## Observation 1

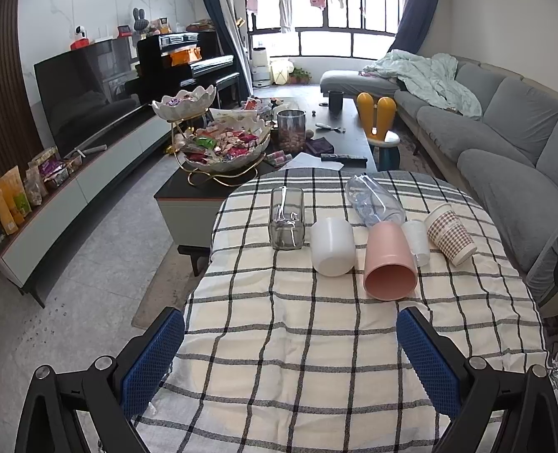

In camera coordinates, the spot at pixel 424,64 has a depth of 1876 mm.
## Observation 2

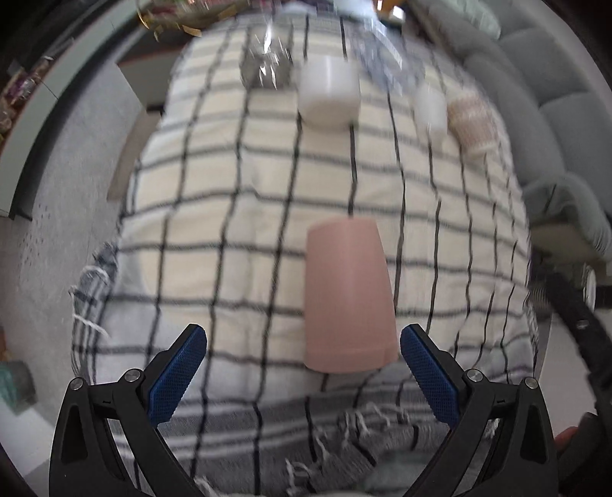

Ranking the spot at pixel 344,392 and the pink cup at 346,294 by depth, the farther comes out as the spot at pixel 344,392.
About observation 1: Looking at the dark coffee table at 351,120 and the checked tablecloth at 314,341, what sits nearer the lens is the checked tablecloth.
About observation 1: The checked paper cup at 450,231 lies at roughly 347 mm from the camera.
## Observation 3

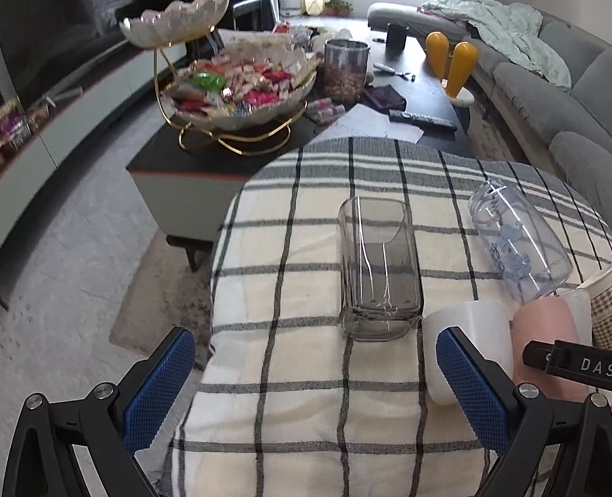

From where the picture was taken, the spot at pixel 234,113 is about 422 mm away.
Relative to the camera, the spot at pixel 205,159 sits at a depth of 493 mm.
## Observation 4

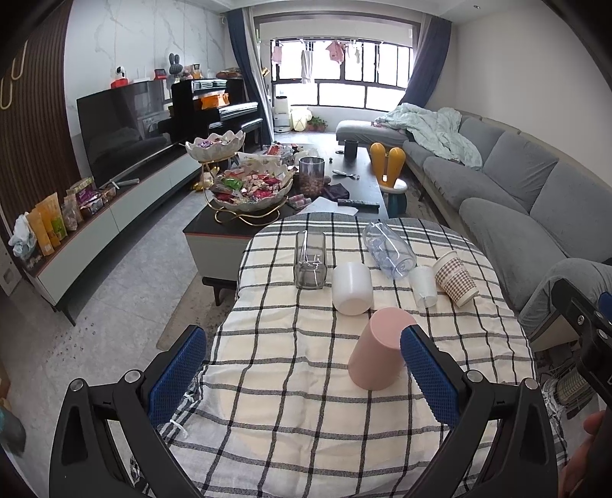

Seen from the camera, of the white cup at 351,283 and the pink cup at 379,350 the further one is the white cup.
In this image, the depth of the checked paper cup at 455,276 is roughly 362 mm.
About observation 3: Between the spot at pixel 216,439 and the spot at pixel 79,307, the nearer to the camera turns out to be the spot at pixel 216,439.
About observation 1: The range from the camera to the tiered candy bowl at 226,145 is 753 mm.
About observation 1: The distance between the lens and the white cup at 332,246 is 345 mm.
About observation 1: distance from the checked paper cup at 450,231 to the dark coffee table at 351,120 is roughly 1021 mm
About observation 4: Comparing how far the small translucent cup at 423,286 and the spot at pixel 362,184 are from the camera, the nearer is the small translucent cup at 423,286.
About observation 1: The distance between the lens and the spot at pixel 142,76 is 1913 mm.
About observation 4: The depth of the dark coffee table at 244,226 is 736 mm.
